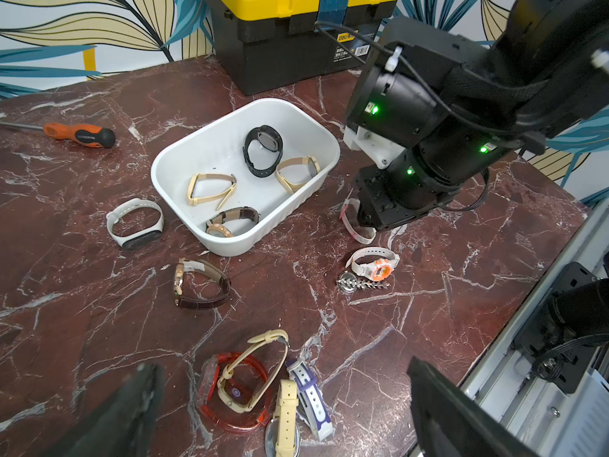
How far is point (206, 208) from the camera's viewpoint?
0.358 metres

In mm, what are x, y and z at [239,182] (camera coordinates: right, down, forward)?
(-102, -67, 393)

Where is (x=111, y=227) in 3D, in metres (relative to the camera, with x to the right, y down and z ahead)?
(-0.251, -0.001, 0.311)

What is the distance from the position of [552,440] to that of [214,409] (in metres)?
0.367

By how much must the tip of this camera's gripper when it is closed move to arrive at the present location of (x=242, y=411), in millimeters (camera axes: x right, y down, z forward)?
(-52, 111, 142)

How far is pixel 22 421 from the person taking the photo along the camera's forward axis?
215 mm

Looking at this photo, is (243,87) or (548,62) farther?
(243,87)

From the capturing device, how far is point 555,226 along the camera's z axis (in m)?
0.486

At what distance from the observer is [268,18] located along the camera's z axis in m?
0.396

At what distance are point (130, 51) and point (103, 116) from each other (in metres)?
0.171

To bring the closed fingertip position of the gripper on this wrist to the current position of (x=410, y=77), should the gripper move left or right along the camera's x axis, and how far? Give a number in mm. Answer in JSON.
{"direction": "right", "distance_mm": 80}

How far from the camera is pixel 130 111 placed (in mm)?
423

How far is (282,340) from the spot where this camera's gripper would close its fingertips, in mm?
162

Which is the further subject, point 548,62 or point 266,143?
point 266,143

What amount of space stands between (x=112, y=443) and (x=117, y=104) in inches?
20.66

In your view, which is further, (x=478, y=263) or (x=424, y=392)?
(x=478, y=263)

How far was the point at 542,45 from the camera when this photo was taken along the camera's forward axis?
0.147 m

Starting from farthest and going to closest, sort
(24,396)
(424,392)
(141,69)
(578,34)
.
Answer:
(141,69) > (24,396) > (578,34) > (424,392)

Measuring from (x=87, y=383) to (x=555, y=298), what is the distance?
1.919 feet

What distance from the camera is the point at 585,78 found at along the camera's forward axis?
14.1 cm

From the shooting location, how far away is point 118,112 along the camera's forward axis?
417 millimetres

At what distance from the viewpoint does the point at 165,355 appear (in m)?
0.265

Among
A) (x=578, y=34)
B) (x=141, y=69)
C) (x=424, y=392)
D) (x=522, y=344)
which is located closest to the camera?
(x=424, y=392)

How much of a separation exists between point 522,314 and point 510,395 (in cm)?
11.0

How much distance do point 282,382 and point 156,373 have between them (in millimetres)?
173

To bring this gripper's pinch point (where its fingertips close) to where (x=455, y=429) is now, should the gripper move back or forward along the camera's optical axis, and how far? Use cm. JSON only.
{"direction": "back", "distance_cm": 2.1}

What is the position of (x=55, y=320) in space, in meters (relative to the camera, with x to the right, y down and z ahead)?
(-0.271, 0.094, 0.257)
